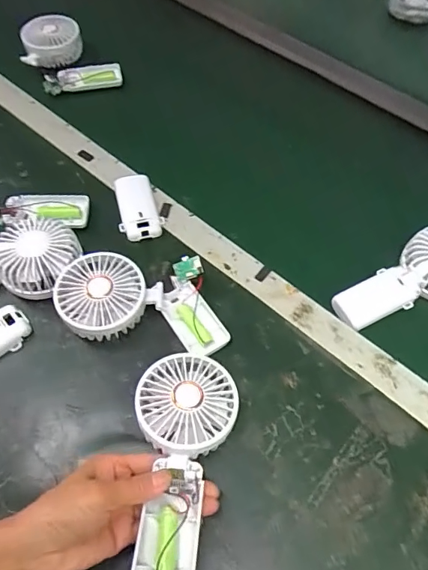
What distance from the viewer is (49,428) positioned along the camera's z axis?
41.7 cm

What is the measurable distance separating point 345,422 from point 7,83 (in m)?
0.672

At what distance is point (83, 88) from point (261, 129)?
0.465 meters

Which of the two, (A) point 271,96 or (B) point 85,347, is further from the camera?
(A) point 271,96

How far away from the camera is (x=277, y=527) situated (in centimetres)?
37.4

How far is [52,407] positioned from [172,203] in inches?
10.90

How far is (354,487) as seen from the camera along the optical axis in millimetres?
394

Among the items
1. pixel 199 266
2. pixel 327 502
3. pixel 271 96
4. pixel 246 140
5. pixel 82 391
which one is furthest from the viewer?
pixel 246 140

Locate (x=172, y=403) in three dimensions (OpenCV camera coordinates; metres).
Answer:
(-0.036, 0.101, 0.382)

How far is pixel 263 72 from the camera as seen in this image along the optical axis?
87.7cm

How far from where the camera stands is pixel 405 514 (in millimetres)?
387

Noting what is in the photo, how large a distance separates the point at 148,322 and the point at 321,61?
0.589m

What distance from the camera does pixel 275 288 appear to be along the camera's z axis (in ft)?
1.631

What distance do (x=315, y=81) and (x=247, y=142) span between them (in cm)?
25.9

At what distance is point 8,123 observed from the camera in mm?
646

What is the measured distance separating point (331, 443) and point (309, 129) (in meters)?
0.710

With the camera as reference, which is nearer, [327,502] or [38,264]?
[327,502]

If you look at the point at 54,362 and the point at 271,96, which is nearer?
the point at 54,362

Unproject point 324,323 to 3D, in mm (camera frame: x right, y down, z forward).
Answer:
(118, 41, 474)

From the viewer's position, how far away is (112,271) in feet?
1.509

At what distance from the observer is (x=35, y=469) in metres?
0.396

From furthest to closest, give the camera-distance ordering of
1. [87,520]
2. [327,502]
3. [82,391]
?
[82,391] > [327,502] > [87,520]

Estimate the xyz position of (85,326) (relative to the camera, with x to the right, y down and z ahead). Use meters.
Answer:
(-0.121, 0.039, 0.419)
